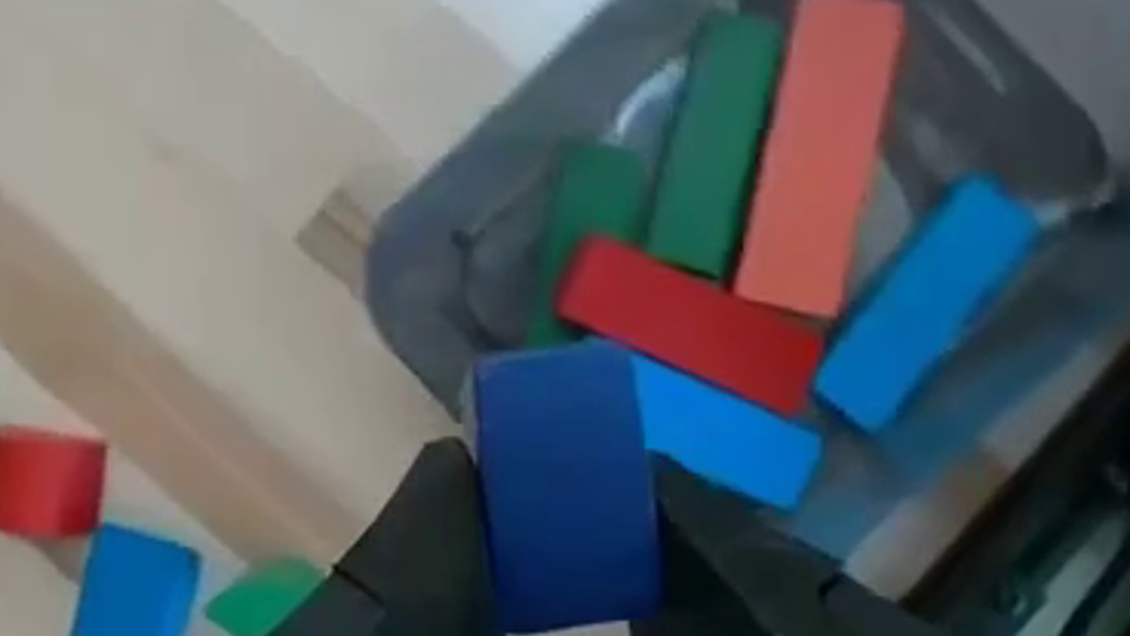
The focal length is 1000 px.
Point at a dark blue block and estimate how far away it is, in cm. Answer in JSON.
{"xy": [560, 437], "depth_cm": 8.9}
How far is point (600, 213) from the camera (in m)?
0.29
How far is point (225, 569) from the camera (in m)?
0.32
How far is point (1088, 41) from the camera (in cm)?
28.9
